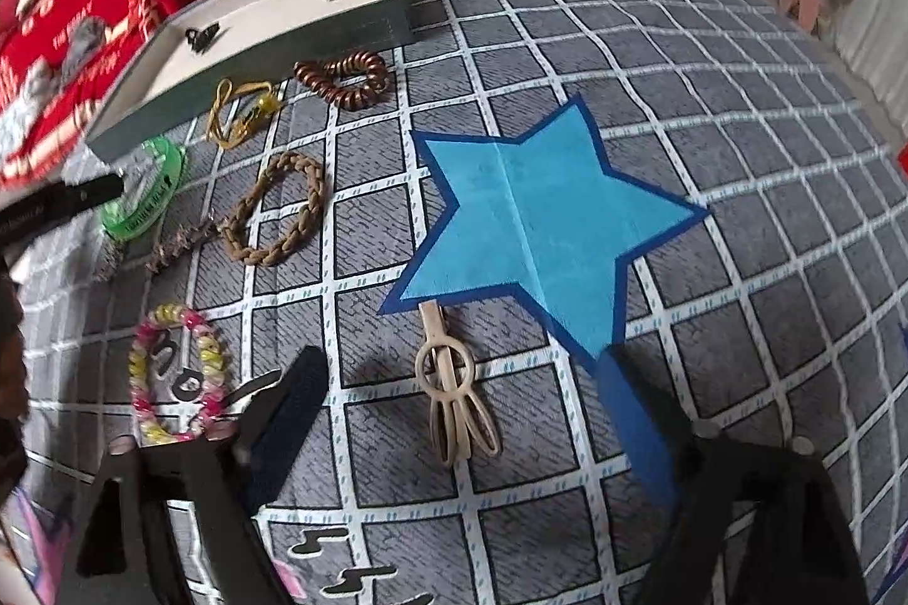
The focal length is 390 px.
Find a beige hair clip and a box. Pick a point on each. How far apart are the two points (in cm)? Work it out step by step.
Beige hair clip: at (453, 391), depth ≈ 11.9 cm
Box: at (253, 66), depth ≈ 20.0 cm
Difference across the image ≈ 20.9 cm
Depth difference = 20.0 - 11.9 = 8.1 cm
Distance = sqrt(difference across the image^2 + depth difference^2) = sqrt(20.9^2 + 8.1^2) = 22.4 cm
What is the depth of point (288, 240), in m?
0.150
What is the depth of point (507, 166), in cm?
16.0
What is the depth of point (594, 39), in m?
0.200
